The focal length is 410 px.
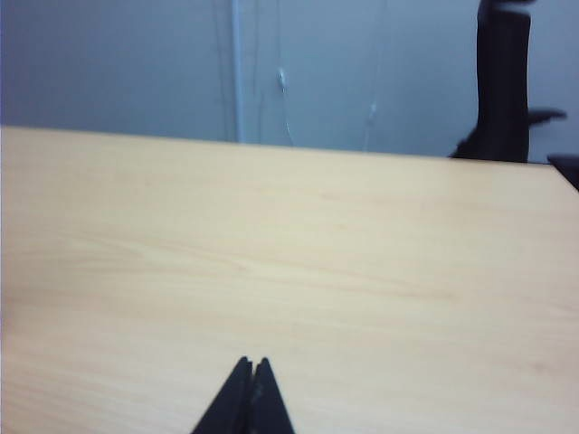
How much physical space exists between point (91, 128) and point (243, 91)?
0.779 meters

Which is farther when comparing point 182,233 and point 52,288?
point 182,233

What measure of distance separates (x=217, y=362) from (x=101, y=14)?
1.892 m

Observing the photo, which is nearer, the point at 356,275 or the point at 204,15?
the point at 356,275

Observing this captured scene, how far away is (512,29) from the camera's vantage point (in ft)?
3.732

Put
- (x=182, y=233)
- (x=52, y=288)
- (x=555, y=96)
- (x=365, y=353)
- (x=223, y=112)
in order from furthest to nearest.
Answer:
(x=223, y=112), (x=555, y=96), (x=182, y=233), (x=52, y=288), (x=365, y=353)

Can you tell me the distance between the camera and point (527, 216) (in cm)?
51.0

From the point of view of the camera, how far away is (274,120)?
6.099 feet

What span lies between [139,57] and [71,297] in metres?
1.700

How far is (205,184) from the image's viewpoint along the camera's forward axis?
22.97 inches

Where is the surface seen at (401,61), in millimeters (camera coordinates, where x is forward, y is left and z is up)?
(1639, -423, 614)

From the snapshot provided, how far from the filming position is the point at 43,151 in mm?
700

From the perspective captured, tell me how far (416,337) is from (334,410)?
0.095 meters

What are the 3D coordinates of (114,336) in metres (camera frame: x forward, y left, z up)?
(0.321, 0.140, -0.094)

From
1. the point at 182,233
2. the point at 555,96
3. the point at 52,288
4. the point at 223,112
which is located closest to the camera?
the point at 52,288

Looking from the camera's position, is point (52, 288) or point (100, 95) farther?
point (100, 95)

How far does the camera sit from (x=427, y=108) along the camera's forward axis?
1.682 metres

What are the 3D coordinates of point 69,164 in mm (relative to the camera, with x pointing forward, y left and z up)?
(646, 352, 81)

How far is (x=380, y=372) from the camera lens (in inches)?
11.57

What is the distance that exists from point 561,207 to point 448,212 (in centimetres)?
15.1

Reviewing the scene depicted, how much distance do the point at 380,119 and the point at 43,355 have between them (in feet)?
5.334

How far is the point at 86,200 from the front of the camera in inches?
21.06

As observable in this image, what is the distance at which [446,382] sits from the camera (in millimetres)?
287
